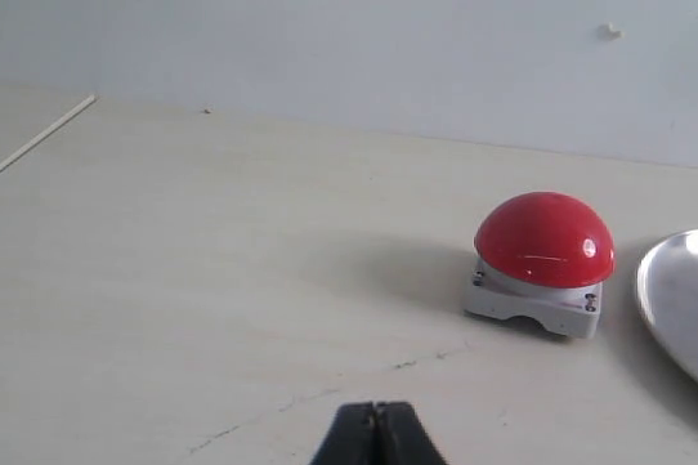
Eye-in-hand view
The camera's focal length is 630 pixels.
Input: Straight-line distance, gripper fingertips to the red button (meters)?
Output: roughly 0.251 meters
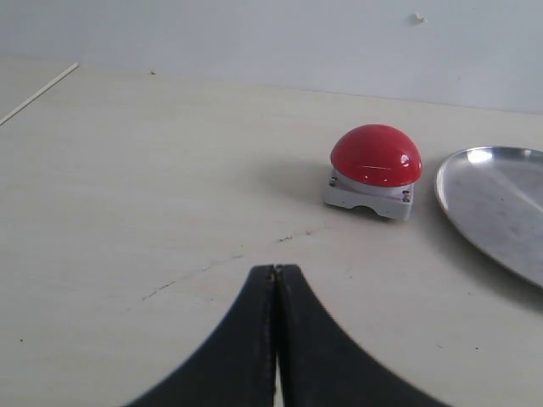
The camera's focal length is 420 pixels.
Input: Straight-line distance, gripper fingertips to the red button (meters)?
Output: roughly 0.249 meters
